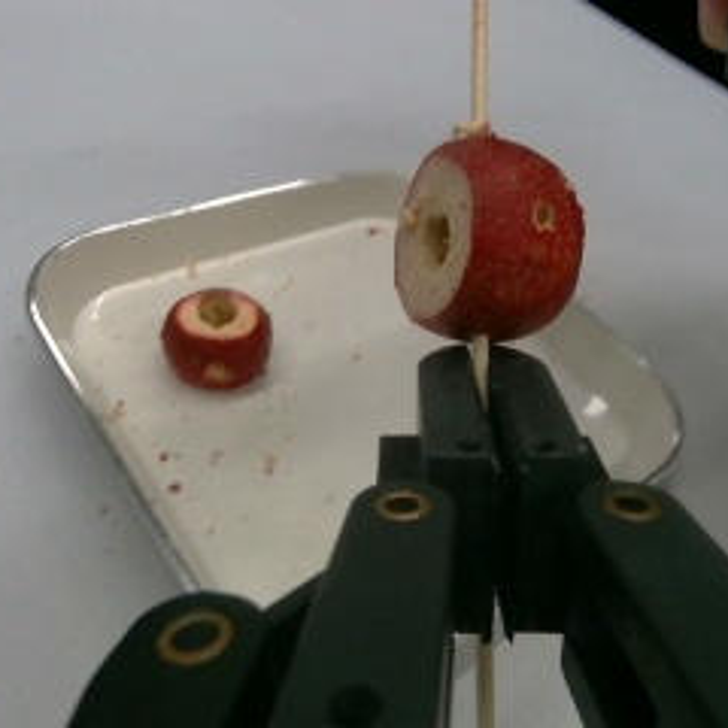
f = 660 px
With the camera unmoved, the horizontal direction the white tray seen at (x=247, y=462) must move in to be centred is right.
Vertical direction of the red cored fruit seen at (x=216, y=332) from the white tray seen at (x=247, y=462) in the frame: up
